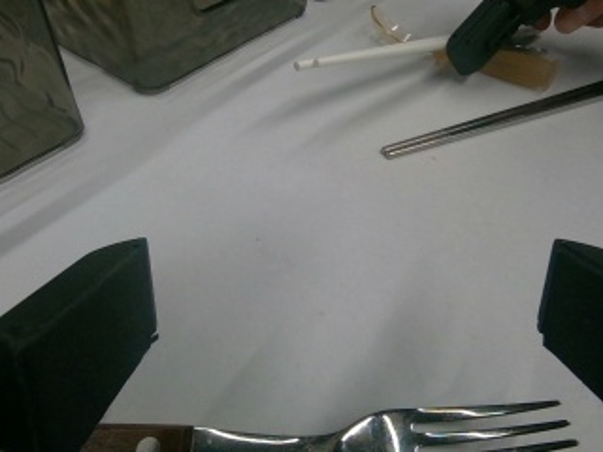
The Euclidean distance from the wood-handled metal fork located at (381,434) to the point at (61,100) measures 6.9 inches.
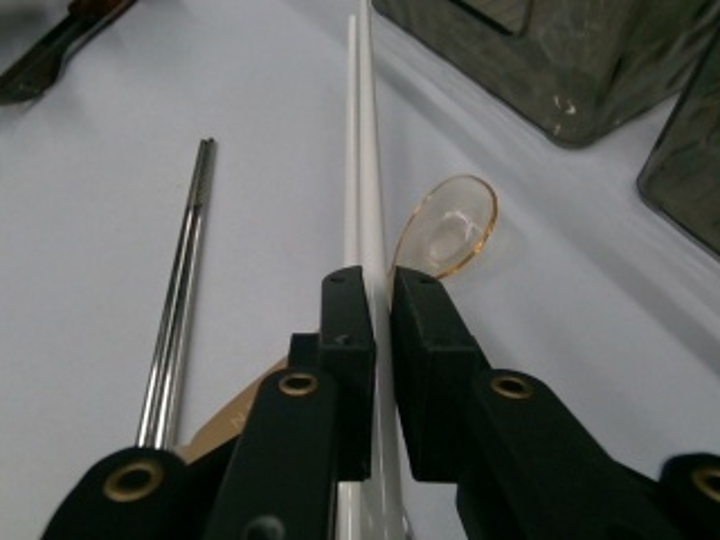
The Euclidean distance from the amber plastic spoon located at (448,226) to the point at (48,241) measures 6.6 inches.
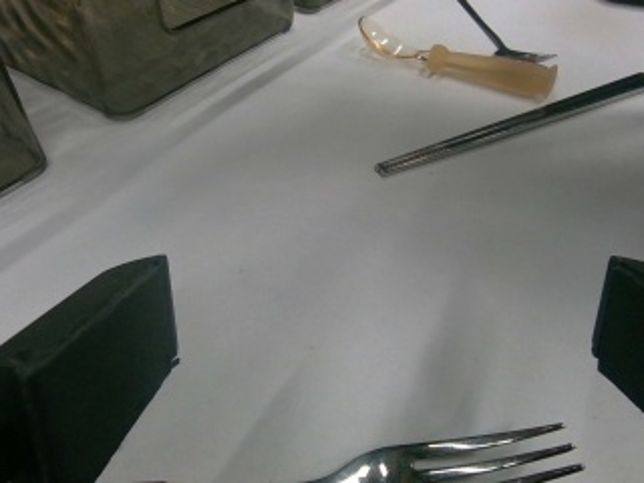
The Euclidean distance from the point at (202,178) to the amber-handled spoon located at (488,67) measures 7.4 inches.
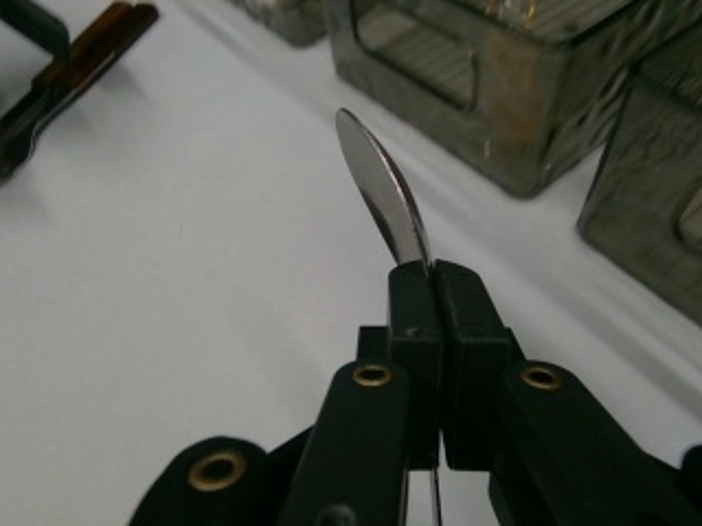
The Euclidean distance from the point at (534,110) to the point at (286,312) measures 4.9 inches.
